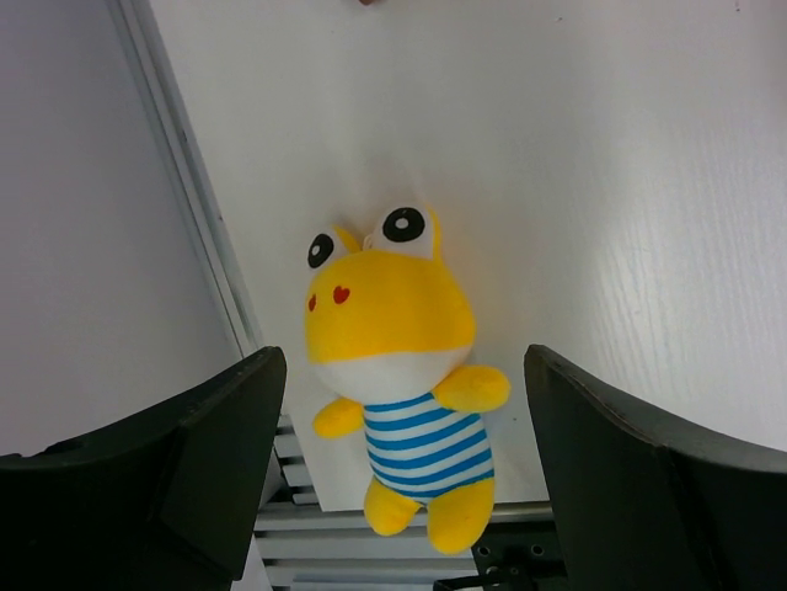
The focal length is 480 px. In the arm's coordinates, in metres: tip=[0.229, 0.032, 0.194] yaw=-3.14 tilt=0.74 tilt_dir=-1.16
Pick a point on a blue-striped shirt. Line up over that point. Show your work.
Blue-striped shirt: pixel (427, 448)
Going straight down, the gripper lands at: (498, 274)
Gap right in the picture ≈ -0.026 m
Gap up in the picture ≈ -0.093 m
Picture right, in the arm's axes = (cos(yaw), sin(yaw)) = (cos(-3.14), sin(-3.14)) = (-1.000, -0.002)
Picture up, in the arm's axes = (-sin(yaw), cos(yaw)) = (0.002, -1.000)
Move = gap right * picture right + gap up * picture up = -0.026 * (-1.000, -0.002) + (-0.093) * (0.002, -1.000) = (0.026, 0.093) m
Goal = tip + move = (0.229, 0.032) + (0.026, 0.093) = (0.255, 0.125) m
Distance to move = sqrt(0.026^2 + 0.093^2) = 0.097 m
Already lined up (within 0.02 m)? 0.097 >= 0.02, so no
